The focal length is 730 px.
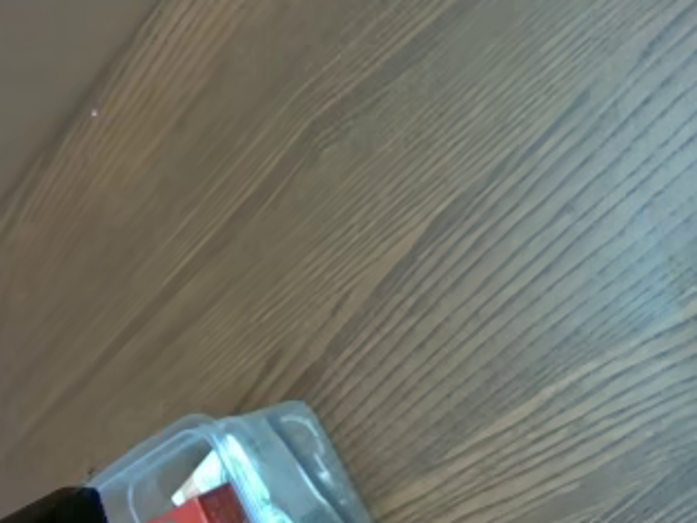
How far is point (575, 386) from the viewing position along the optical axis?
0.391 metres

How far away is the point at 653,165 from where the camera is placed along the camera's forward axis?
1.181 ft

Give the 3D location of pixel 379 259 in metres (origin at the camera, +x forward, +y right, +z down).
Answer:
(0.452, 0.021, -0.001)

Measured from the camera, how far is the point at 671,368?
1.188 ft

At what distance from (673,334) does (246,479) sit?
0.869 ft

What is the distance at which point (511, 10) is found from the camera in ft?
1.299

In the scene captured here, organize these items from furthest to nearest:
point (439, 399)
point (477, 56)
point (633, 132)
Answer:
point (439, 399)
point (477, 56)
point (633, 132)

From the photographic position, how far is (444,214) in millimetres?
427

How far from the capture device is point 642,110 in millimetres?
362

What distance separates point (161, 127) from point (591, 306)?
0.332m

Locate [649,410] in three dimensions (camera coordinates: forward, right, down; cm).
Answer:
(37.0, 16.1, 8.0)

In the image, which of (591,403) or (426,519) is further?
(426,519)

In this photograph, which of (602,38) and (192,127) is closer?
(602,38)

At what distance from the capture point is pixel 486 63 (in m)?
0.406

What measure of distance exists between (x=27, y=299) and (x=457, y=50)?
42.3cm

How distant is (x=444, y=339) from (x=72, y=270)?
327 millimetres

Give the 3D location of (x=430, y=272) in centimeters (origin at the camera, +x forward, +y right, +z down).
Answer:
(43.4, 5.1, 0.7)

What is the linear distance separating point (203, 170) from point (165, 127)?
47 millimetres

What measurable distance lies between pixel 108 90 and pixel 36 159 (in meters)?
0.096

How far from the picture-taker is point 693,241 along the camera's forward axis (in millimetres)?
352

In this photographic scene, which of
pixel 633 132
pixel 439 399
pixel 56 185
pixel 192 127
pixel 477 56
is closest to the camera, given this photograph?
pixel 633 132

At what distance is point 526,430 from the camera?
0.408 m

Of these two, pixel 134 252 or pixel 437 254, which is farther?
pixel 134 252
